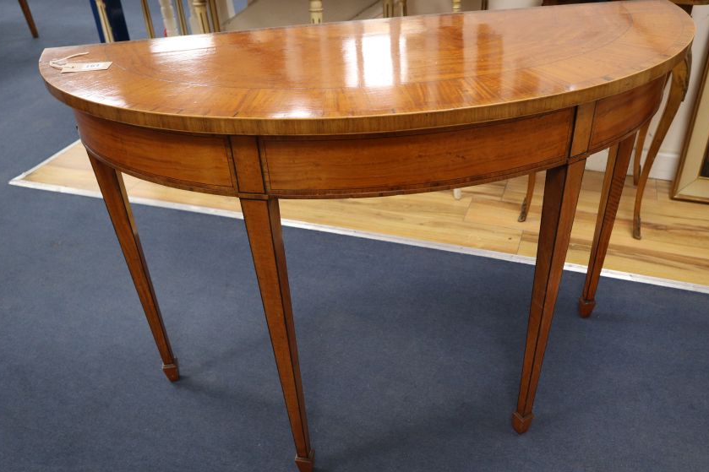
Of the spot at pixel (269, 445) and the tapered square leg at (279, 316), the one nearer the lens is the tapered square leg at (279, 316).
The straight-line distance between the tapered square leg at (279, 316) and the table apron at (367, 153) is 0.4 meters.
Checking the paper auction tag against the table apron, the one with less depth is the table apron.
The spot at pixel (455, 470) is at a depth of 1.8 meters.
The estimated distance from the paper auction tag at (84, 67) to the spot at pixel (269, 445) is 0.9 meters.
